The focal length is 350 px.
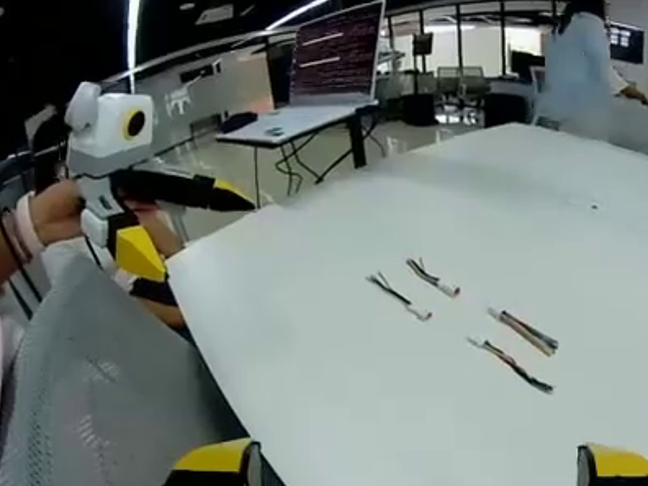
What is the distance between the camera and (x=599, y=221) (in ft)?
1.34

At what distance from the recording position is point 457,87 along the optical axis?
488.9 centimetres

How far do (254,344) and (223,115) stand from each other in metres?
5.84

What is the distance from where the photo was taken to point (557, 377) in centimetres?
21.9

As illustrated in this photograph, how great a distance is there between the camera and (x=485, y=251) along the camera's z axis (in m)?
0.40

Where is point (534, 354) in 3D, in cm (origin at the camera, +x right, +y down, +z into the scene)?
(17.9, 9.4, 24.6)

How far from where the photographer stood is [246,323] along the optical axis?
38.1 centimetres

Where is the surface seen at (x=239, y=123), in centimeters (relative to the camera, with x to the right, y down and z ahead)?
(-22.5, -30.4, 83.3)

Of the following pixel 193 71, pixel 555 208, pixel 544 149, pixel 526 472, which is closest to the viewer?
pixel 526 472

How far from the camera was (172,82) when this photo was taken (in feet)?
16.76

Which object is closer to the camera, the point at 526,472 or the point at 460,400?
the point at 526,472

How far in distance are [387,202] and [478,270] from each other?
0.25 meters

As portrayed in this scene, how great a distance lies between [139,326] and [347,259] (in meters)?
0.27

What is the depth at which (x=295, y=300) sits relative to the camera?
39.7 centimetres

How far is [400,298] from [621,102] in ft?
3.60

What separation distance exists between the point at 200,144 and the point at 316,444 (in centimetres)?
591.2

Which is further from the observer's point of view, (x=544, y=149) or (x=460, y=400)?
(x=544, y=149)

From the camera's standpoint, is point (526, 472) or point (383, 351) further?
point (383, 351)

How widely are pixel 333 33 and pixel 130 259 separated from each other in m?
0.75

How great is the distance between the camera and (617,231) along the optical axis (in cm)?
37.8

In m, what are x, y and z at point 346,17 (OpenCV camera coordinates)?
(0.014, -0.539, 0.698)

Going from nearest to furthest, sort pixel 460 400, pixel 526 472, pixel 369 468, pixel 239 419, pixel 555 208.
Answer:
pixel 526 472 → pixel 369 468 → pixel 460 400 → pixel 239 419 → pixel 555 208

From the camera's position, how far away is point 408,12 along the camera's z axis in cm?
534.6
